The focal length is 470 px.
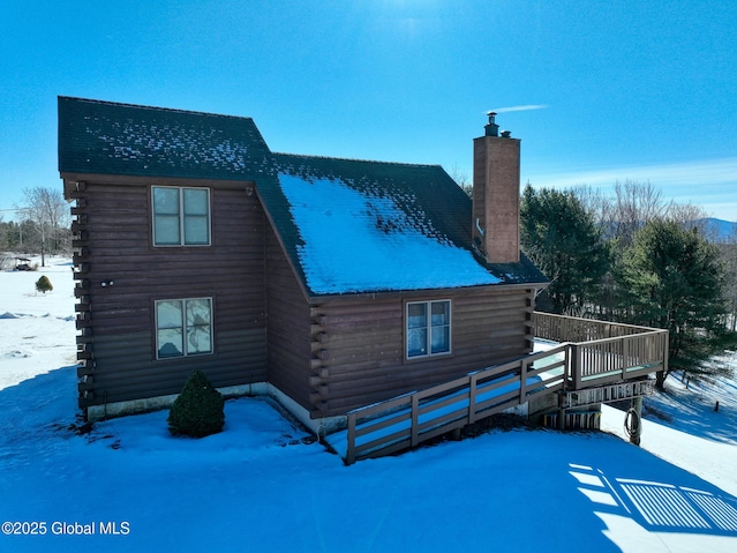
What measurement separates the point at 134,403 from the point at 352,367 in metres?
5.44

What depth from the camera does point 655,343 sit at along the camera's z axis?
13.7 meters

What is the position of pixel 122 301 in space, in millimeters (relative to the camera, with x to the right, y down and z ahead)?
(-5912, 611, 11382)

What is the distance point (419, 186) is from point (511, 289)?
4.71 meters

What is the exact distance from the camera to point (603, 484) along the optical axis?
9307 millimetres

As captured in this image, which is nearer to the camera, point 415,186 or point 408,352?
point 408,352

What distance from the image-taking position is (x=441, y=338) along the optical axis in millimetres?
12466

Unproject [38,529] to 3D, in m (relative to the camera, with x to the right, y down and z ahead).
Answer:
(-4.81, 3.68, 6.90)

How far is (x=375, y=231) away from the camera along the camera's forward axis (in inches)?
511

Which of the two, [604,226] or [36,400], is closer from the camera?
[36,400]

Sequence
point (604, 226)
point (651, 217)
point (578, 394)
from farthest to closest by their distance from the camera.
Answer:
point (651, 217) → point (604, 226) → point (578, 394)

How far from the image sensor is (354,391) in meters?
11.1

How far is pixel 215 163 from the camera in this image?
484 inches

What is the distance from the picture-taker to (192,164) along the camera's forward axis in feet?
39.3

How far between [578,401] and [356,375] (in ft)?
20.4

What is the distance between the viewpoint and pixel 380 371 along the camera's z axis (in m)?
11.5

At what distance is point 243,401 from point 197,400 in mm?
2450

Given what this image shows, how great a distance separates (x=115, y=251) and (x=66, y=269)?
5051 cm

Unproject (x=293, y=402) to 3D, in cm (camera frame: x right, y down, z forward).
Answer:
(-186, 312, 1171)

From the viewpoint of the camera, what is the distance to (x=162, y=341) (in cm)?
1186

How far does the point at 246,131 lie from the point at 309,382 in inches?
308

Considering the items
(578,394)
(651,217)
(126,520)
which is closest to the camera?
(126,520)

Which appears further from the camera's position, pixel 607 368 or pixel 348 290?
pixel 607 368
